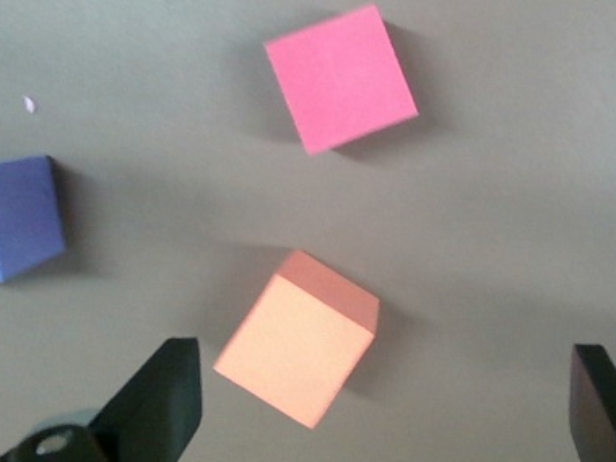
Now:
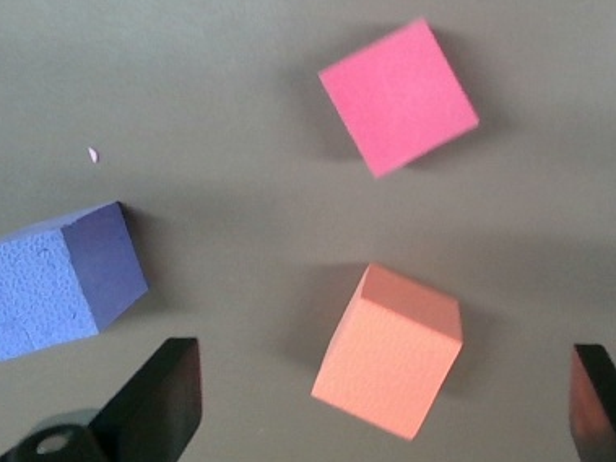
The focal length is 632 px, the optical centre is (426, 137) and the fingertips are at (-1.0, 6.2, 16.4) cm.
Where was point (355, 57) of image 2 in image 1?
[303, 33]
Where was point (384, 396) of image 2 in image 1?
[289, 381]
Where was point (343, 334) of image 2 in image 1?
[257, 313]
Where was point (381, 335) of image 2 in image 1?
[295, 320]
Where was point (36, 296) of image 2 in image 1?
out of view
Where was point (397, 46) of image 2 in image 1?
[346, 28]
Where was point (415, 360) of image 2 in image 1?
[326, 349]
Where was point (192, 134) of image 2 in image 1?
[134, 96]
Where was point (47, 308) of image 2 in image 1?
out of view
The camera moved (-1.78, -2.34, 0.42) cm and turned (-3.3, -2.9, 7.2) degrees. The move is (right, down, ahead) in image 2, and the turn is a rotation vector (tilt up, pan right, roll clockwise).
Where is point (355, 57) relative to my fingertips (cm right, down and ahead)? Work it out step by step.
In image 1: (303, 33)
Lens distortion: small
With the camera's turn undone = (303, 33) rotated by (3.3, 2.9, -7.2) degrees = (320, 11)
Shift in y = 11 - 57 = -46 px
Pixels from centre = 11 - 137 = -126 px
Depth = (focal length * move down - pixels from centre * move ahead) / shift = (632 * (-2.34) - (-126) * 0.42) / (-46) = (-1478.88 - (-52.92)) / (-46) = -1425.96 / (-46) = 31.0 cm
Right of the camera = (x - centre x) * depth / focal length = (355 - 426) * 31.0 / 632 = -3.5 cm
Down from the camera = (y - centre y) * depth / focal length = (57 - 137) * 31.0 / 632 = -3.9 cm
Offset = (right, down, depth) - fingertips = (-3.5, -3.9, 31.0) - (-1.0, 6.2, 16.4) = (-2.5, -10.1, 14.6) cm
Between the fingers? no
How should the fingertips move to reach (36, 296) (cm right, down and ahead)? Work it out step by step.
In image 1: out of view, so can't triangulate
Estimated depth ≈ 32.2 cm
Right of the camera ≈ -20.1 cm
Down from the camera ≈ 8.2 cm
Offset = (right, down, depth) - fingertips = (-20.1, 8.2, 32.2) - (-1.0, 6.2, 16.4) = (-19.1, 2.0, 15.8) cm
Between the fingers? no
